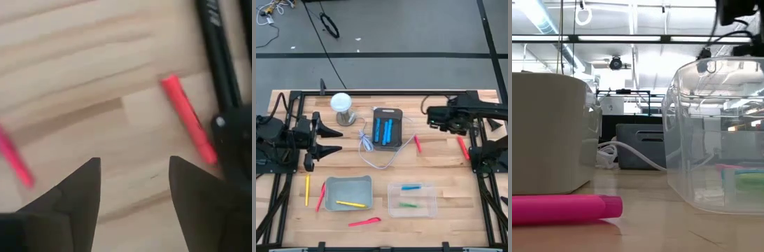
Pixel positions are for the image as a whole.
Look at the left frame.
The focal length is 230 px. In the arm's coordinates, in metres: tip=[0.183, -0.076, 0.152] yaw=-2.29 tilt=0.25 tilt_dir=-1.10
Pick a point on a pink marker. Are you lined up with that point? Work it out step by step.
Pink marker: at (9, 153)
Going straight down, the gripper lands at: (110, 124)
Offset right in the picture ≈ -0.118 m
Offset up in the picture ≈ -0.032 m
Picture right, in the arm's axes = (cos(yaw), sin(yaw)) = (cos(-2.29), sin(-2.29)) = (-0.659, -0.752)
Picture up, in the arm's axes = (-sin(yaw), cos(yaw)) = (0.752, -0.659)
Move = offset right * picture right + offset up * picture up = -0.118 * (-0.659, -0.752) + (-0.032) * (0.752, -0.659) = (0.054, 0.110) m
Target = tip + move = (0.183, -0.076) + (0.054, 0.110) = (0.237, 0.034) m
Length of the move = sqrt(0.054^2 + 0.110^2) = 0.123 m
Lined up (within 0.02 m)? 0.123 >= 0.02, so no
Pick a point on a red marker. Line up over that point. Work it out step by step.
Red marker: at (188, 120)
Going straight down, the gripper lands at: (110, 124)
Offset right in the picture ≈ 0.094 m
Offset up in the picture ≈ 0.007 m
Picture right, in the arm's axes = (cos(yaw), sin(yaw)) = (cos(-2.29), sin(-2.29)) = (-0.659, -0.752)
Picture up, in the arm's axes = (-sin(yaw), cos(yaw)) = (0.752, -0.659)
Move = offset right * picture right + offset up * picture up = 0.094 * (-0.659, -0.752) + 0.007 * (0.752, -0.659) = (-0.057, -0.075) m
Target = tip + move = (0.183, -0.076) + (-0.057, -0.075) = (0.126, -0.151) m
Length of the move = sqrt((-0.057)^2 + (-0.075)^2) = 0.094 m
Lined up to begin with (within 0.02 m)? 0.094 >= 0.02, so no
